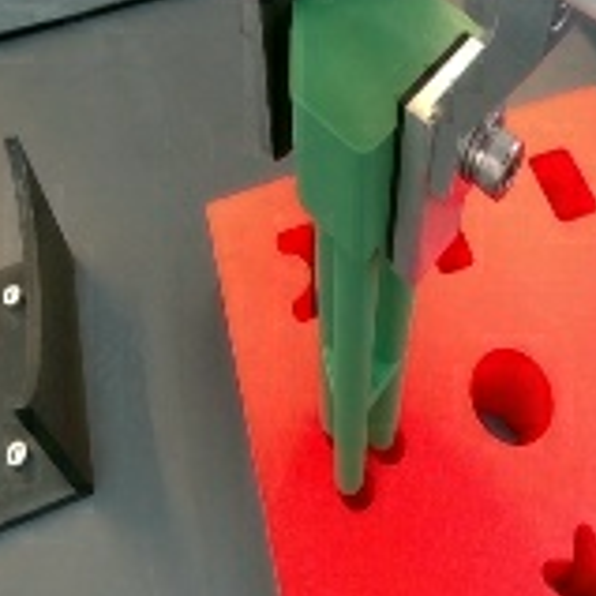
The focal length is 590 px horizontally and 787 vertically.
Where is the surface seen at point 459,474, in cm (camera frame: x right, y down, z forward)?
(6.6, 5.4, 23.5)

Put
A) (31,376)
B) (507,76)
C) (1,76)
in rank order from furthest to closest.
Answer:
(1,76)
(31,376)
(507,76)

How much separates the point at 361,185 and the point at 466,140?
0.071 ft

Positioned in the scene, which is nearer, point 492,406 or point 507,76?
point 507,76

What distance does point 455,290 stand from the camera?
0.273m

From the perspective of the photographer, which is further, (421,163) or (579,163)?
(579,163)

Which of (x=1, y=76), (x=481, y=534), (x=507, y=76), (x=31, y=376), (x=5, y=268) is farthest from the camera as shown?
(x=1, y=76)

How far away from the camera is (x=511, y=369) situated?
26.5cm

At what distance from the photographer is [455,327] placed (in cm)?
26.5

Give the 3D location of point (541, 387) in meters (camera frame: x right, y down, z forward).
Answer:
(0.109, 0.030, 0.256)

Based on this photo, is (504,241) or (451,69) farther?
(504,241)

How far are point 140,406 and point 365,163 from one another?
0.227m

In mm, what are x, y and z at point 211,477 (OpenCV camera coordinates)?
(-43, 67, 293)

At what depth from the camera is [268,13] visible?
5.16 inches

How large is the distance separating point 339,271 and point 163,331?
0.205 m

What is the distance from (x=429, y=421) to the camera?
24.6cm

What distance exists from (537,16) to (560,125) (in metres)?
0.250

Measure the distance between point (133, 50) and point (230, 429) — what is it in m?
0.245

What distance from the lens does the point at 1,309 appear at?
0.335m

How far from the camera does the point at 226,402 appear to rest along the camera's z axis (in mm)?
310

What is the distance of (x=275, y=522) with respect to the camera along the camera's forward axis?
0.231m

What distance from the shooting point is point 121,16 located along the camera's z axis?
1.485ft

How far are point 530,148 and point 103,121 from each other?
0.276 meters
